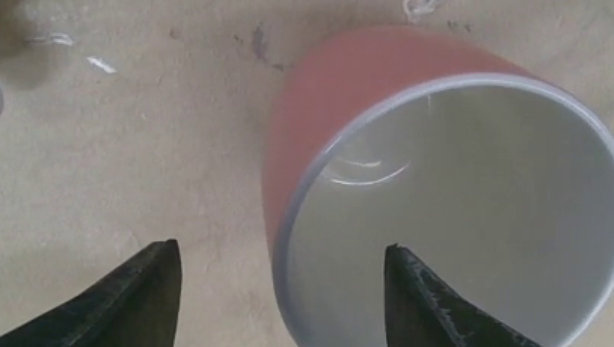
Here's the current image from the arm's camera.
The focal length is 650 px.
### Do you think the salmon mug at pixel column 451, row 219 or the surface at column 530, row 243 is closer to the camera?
Going with the surface at column 530, row 243.

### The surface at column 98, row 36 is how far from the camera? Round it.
It's 0.21 meters away.

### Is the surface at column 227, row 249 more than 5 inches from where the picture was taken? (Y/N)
Y

